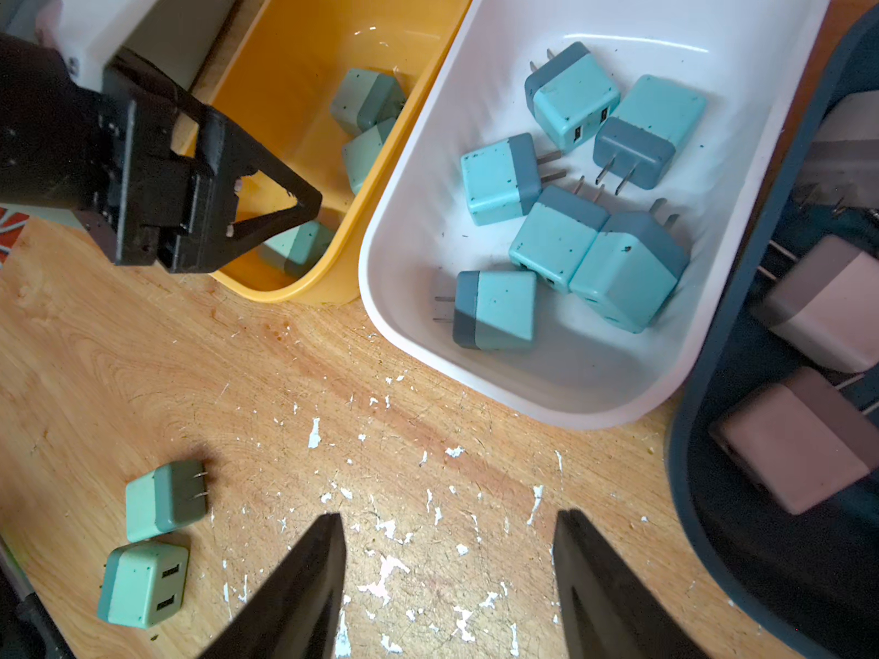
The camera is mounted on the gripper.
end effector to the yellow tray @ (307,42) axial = 31 centimeters
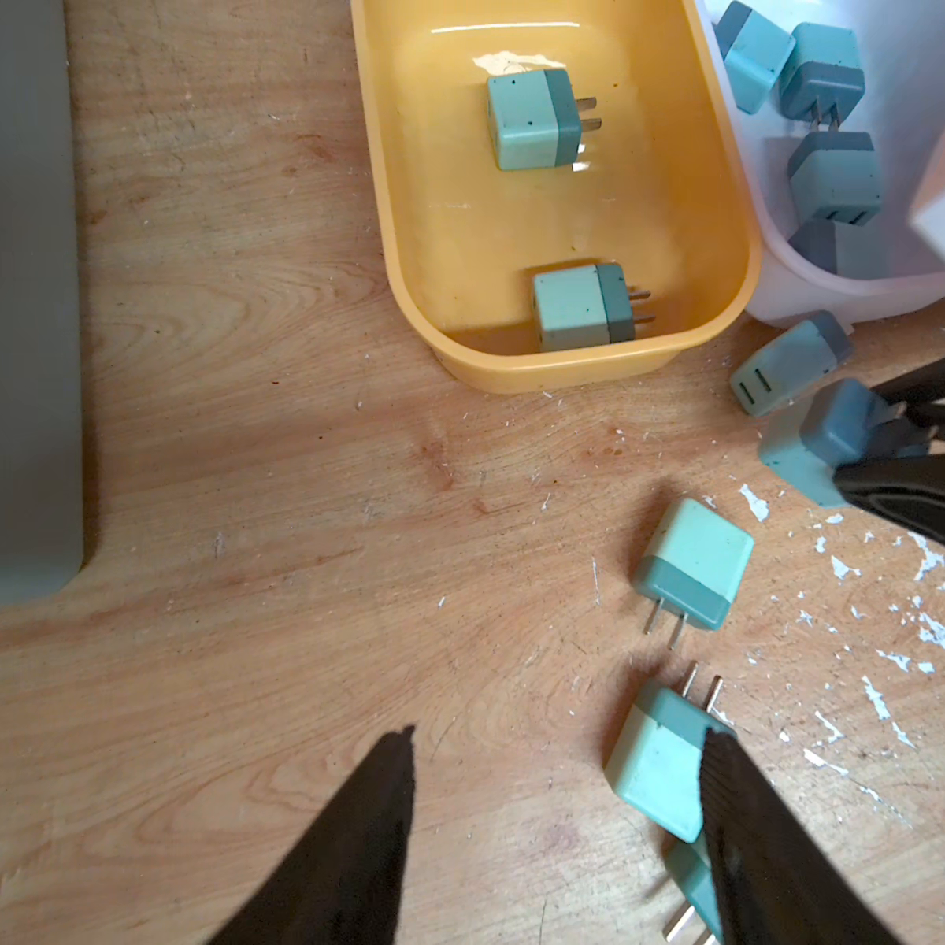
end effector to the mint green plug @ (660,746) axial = 8 centimeters
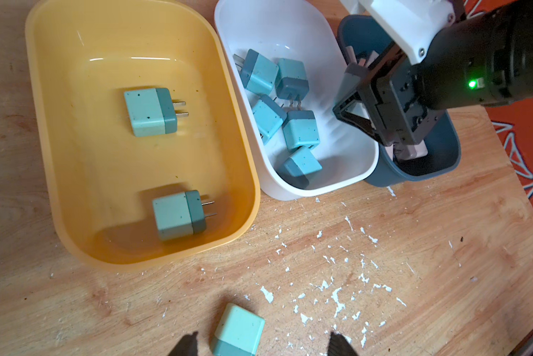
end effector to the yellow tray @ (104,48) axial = 25 centimeters
